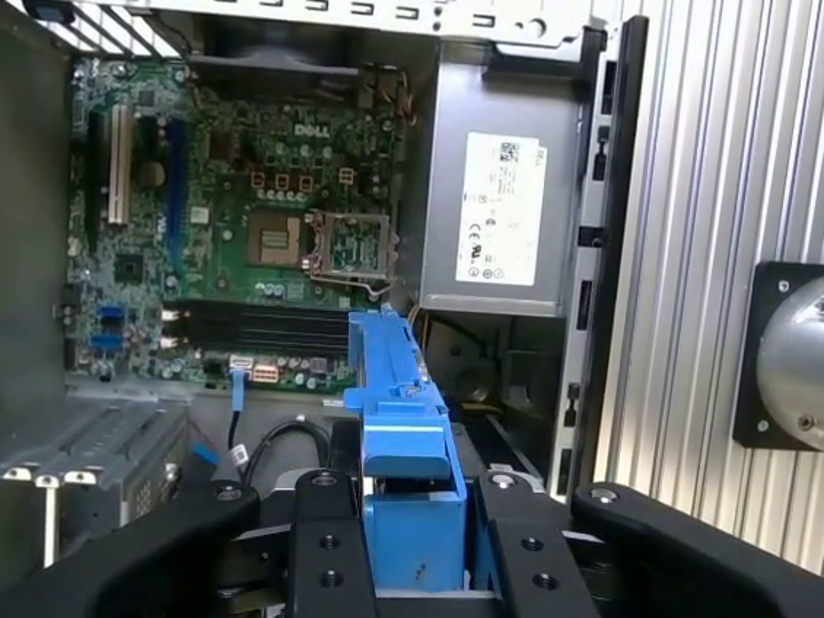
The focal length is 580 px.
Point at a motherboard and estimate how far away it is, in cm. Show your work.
Location: (232, 204)
Edge pixels: (70, 213), (394, 231)
Apparent size = √((394 - 70)² + (231 - 213)²) = 324 px
Actual size ≈ 25.1 cm
Depth = focal length × actual size / apparent size = 580 × 25.1 / 324 = 44.9 cm
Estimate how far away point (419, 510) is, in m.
0.120
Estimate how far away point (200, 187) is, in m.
0.445
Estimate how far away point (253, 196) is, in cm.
44.6
